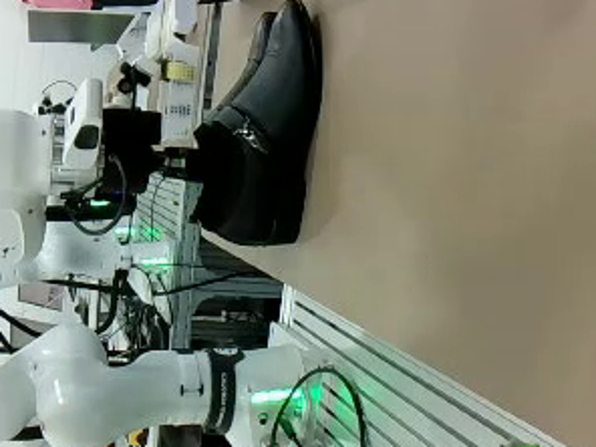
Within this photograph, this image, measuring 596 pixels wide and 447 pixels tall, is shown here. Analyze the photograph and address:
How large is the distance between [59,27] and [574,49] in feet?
7.42

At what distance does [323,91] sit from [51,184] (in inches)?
11.63

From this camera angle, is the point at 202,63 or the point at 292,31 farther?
the point at 202,63

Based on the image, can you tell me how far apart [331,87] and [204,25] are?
1359 mm

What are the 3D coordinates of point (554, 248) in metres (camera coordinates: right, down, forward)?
(0.149, 0.013, 0.406)

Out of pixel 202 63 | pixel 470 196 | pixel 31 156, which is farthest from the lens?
pixel 202 63

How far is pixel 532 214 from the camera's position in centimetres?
42.7

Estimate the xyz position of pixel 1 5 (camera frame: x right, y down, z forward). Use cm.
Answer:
(-206.4, -155.8, 468.8)

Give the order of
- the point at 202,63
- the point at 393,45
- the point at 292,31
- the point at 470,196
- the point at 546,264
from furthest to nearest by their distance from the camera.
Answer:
the point at 202,63 → the point at 292,31 → the point at 393,45 → the point at 470,196 → the point at 546,264

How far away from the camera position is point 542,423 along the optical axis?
39.8cm

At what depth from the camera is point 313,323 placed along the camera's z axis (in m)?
1.07

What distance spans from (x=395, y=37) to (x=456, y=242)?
20.5 cm

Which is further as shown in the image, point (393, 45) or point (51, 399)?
point (51, 399)

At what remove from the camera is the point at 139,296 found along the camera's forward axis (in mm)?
2294

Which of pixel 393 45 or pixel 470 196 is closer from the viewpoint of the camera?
pixel 470 196

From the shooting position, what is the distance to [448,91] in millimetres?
529

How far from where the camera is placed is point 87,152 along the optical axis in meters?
0.70

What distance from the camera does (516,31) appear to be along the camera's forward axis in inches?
17.80

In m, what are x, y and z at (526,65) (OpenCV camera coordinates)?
(0.145, -0.101, 0.441)

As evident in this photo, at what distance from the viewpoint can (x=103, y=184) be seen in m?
0.73

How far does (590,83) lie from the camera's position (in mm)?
383

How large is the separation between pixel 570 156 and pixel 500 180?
2.67 inches

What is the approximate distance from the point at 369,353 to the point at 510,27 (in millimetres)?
534
